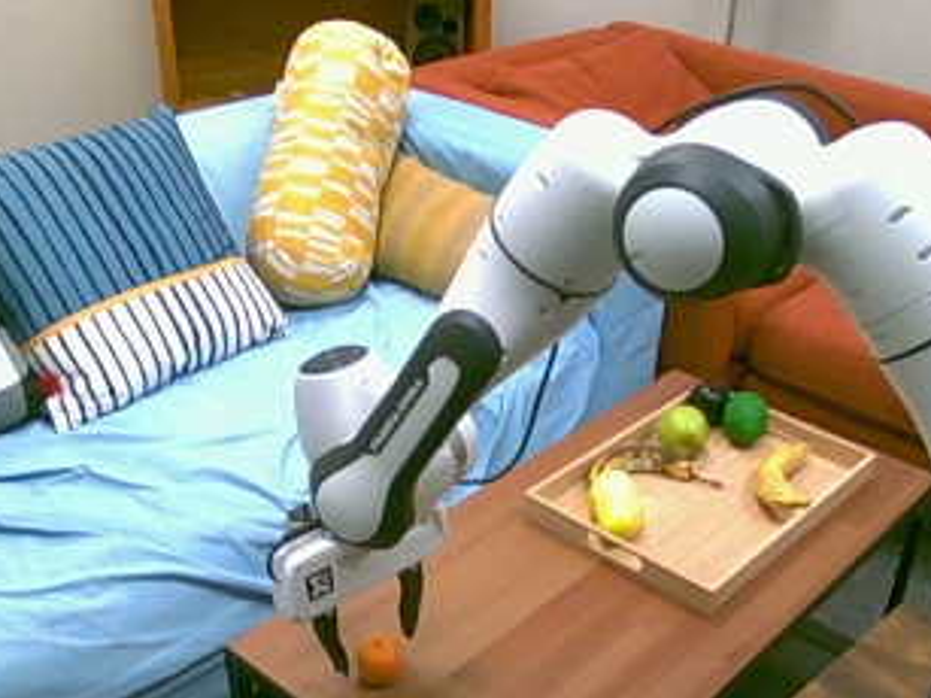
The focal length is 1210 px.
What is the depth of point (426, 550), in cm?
126.8
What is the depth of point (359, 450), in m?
1.007
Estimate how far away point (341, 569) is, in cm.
120.0
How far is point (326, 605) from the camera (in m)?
1.204
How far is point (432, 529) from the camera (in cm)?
126.2
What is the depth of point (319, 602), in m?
1.197
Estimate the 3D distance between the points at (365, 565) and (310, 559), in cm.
7.0
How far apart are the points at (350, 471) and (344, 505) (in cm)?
3.0
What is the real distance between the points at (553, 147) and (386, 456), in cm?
28.1
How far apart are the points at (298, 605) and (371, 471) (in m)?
0.230
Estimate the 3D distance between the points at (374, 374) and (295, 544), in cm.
19.0
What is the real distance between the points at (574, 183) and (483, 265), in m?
0.102
